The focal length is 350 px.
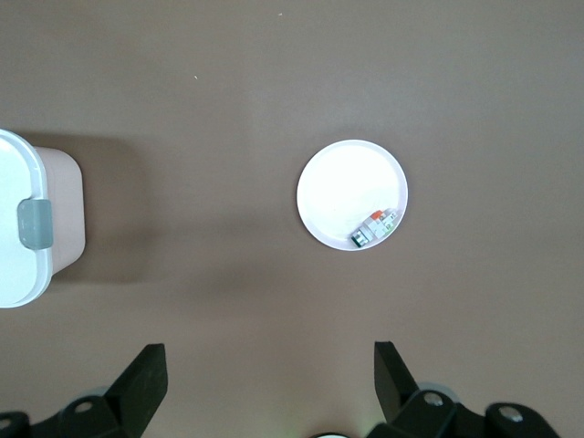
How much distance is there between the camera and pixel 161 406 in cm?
67.0

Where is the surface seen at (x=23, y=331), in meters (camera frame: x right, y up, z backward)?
(-0.499, -0.205, -0.644)

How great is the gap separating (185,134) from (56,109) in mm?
217

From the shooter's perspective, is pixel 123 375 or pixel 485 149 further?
pixel 485 149

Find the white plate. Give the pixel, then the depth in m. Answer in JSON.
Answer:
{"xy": [338, 182], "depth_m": 0.595}

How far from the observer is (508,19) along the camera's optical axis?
557 millimetres

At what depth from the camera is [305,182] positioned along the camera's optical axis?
1.939 feet

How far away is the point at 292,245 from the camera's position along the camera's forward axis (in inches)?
24.32

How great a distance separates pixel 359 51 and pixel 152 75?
336 mm

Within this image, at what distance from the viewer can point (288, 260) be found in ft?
2.041

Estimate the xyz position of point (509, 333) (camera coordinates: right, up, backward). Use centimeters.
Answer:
(39.8, -20.9, -64.6)

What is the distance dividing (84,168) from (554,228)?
819 millimetres

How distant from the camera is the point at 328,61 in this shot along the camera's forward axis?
0.567m

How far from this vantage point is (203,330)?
64.4 centimetres

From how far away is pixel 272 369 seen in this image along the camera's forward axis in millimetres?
657

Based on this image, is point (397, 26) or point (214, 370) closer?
point (397, 26)

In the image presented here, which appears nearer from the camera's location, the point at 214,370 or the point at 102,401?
the point at 102,401

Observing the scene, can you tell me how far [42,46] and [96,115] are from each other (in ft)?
0.429
